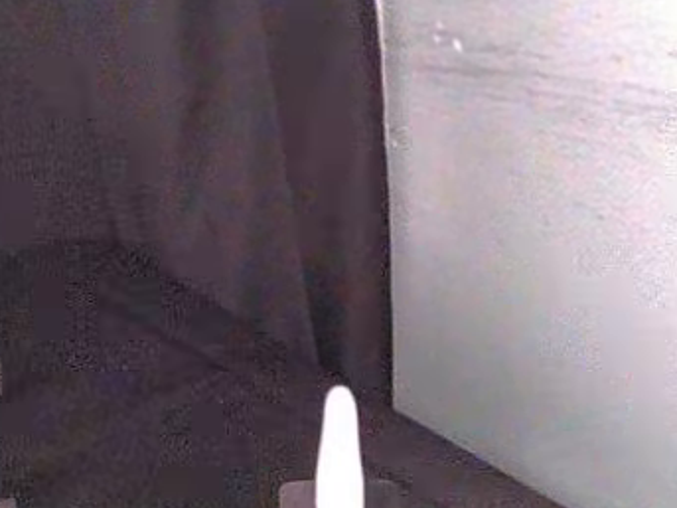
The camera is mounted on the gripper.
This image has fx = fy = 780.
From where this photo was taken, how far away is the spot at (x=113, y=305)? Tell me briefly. The spot at (x=113, y=305) appears at a camera distance of 67.4 cm.
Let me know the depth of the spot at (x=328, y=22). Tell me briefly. Along the camera's viewing axis, the spot at (x=328, y=22) is 78.8 cm out.
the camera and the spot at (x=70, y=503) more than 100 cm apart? no
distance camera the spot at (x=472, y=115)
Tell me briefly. The estimated depth of the spot at (x=472, y=115) from the camera is 77.2 cm.
